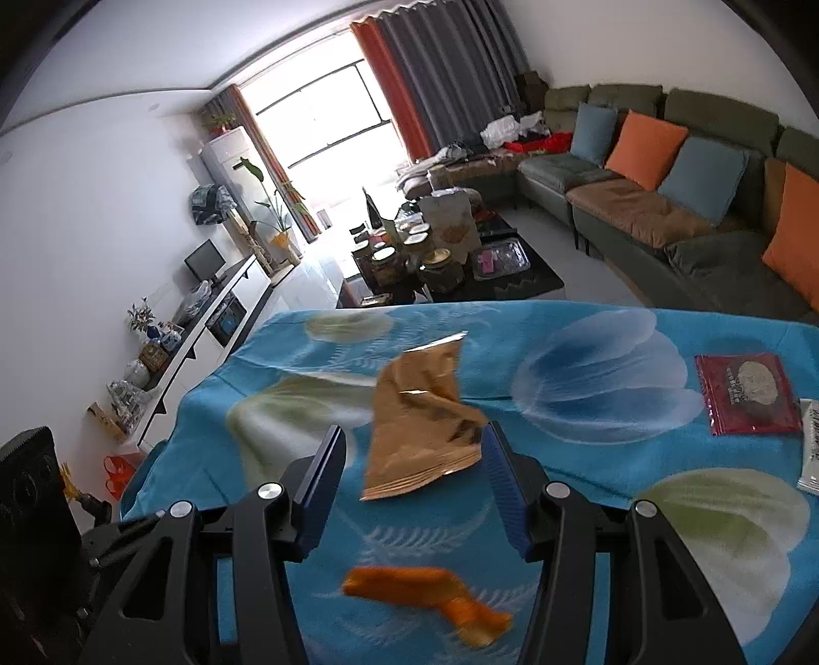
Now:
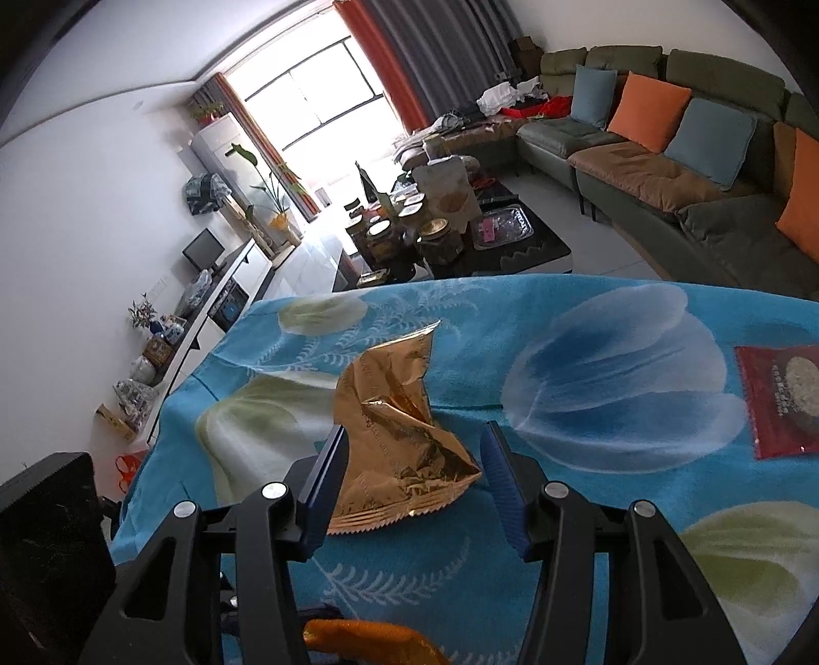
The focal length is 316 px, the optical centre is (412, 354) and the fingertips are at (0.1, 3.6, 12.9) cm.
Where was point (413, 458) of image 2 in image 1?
[446, 432]
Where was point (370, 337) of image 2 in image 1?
[398, 345]
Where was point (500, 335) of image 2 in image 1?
[509, 345]
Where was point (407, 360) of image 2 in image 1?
[442, 358]
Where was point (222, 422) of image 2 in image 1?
[256, 413]
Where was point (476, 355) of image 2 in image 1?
[491, 360]
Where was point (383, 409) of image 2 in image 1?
[421, 396]
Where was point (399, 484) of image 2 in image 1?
[433, 454]
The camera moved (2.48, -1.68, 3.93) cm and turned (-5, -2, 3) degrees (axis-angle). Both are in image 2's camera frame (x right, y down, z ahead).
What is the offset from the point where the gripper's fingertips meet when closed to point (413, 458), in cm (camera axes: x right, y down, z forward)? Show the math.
Match in image 1: (446, 432)
Lens distortion: small
With the camera's turn undone = (446, 432) rotated by (5, 2, -3) degrees = (460, 401)
Parallax in y = 401 - 458 = -57 px
Pixels from centre = 401 - 354 = 47 px
Depth = (focal length · move down - pixels from centre · move ahead) / parallax = (316 · (-1.68) - 47 · 3.93) / (-57) = (-530.88 - 184.71) / (-57) = -715.59 / (-57) = 12.6 cm
Right of the camera ≈ 0.0 cm
Down from the camera ≈ 4.3 cm
From the fingertips = (right, down, depth) - fingertips = (0.0, 4.3, 12.6) - (0.1, 3.6, 12.9) = (-0.1, 0.7, -0.3) cm
Between the fingers? yes
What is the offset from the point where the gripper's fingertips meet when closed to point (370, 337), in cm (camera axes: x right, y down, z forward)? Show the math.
Match in image 1: (398, 345)
Lens distortion: small
With the camera's turn undone = (398, 345) rotated by (5, 2, -3) degrees = (408, 318)
Parallax in x = 408 - 370 = 38 px
Pixels from centre = 408 - 412 = -4 px
Depth = (focal length · move right - pixels from centre · move ahead) / parallax = (316 · 2.48 - (-4) · 3.93) / 38 = (783.68 - (-15.72)) / 38 = 799.4 / 38 = 21.0 cm
Right of the camera = (x - centre x) · depth / focal length = (370 - 412) · 21.0 / 316 = -2.8 cm
Down from the camera = (y - centre y) · depth / focal length = (337 - 354) · 21.0 / 316 = -1.1 cm
From the fingertips = (right, down, depth) - fingertips = (-2.8, -1.1, 21.0) - (0.1, 3.6, 12.9) = (-2.9, -4.7, 8.1) cm
Between the fingers? no
